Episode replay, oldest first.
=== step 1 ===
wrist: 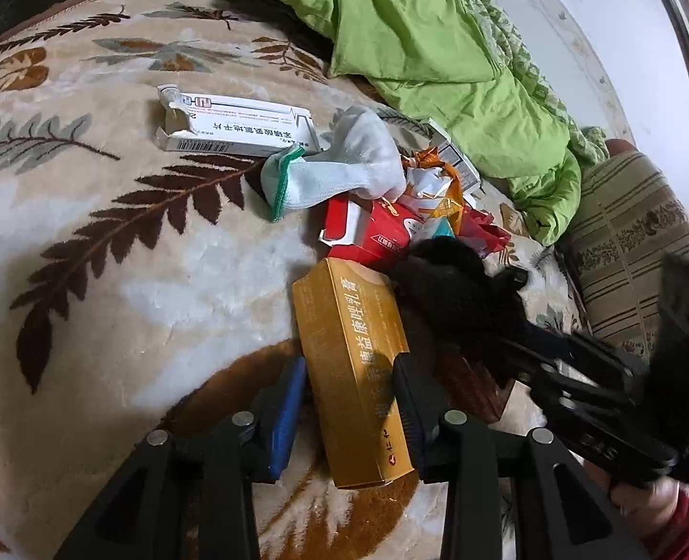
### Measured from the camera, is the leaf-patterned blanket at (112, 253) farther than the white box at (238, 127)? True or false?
False.

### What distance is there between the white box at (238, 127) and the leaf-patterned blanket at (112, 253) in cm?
Approx. 11.1 cm.

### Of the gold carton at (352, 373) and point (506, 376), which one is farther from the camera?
Point (506, 376).

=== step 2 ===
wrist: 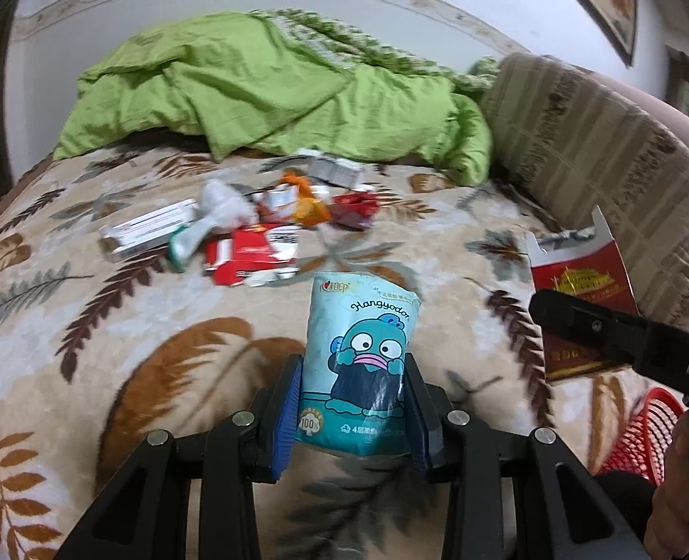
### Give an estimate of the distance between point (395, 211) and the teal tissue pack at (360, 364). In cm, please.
Approx. 36.0 cm.

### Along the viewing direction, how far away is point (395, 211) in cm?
Approx. 42.8 cm.

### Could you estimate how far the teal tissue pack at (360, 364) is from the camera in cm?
Approx. 10.0 cm.

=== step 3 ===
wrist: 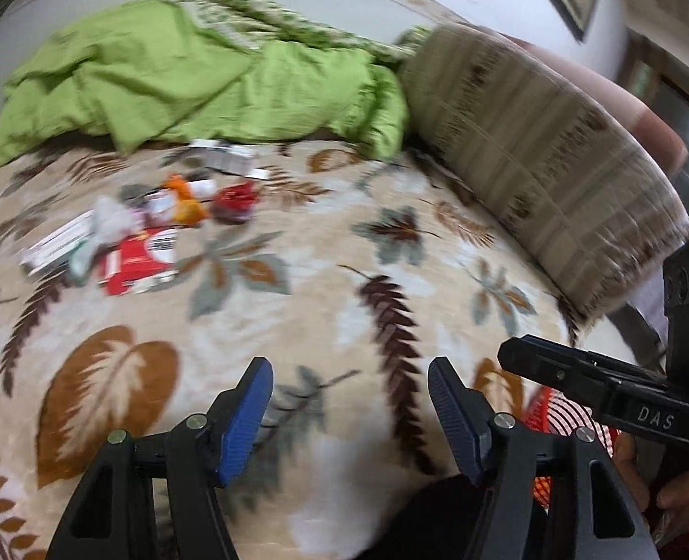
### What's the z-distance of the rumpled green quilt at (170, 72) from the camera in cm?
Approx. 37.8 cm.

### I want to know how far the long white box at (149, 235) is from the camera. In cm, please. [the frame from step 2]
Approx. 25.3 cm.

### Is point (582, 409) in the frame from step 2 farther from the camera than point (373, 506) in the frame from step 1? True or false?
True.

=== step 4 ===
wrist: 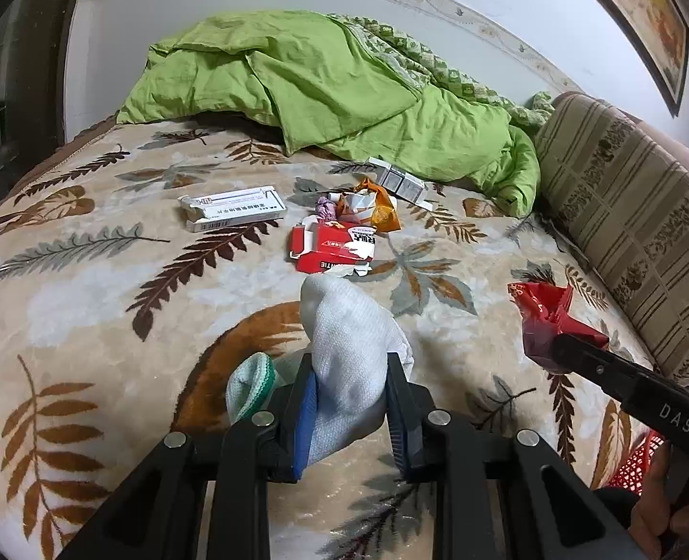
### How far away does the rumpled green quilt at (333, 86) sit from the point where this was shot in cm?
Approx. 49.0 cm.

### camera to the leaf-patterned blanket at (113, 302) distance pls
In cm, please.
Approx. 18.1 cm.

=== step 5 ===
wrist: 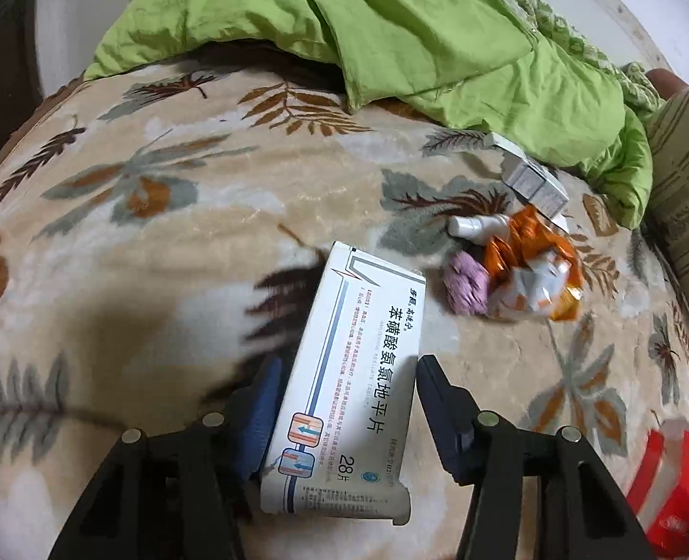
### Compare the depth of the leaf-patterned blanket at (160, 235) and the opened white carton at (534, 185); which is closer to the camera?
The leaf-patterned blanket.

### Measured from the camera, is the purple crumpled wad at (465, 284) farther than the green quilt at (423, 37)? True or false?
False.

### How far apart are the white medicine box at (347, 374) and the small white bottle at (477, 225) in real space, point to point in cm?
Approx. 14.7 cm.

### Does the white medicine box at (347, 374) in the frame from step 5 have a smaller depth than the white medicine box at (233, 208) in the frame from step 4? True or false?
True.

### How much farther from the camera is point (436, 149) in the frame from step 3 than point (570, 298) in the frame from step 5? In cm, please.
55.6 cm.

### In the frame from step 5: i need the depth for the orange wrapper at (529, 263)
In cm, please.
Approx. 13.8 cm.

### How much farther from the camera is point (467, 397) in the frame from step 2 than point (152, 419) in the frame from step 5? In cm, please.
10.2 cm.

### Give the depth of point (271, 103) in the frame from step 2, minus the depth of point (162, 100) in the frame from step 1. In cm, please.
33.8 cm.

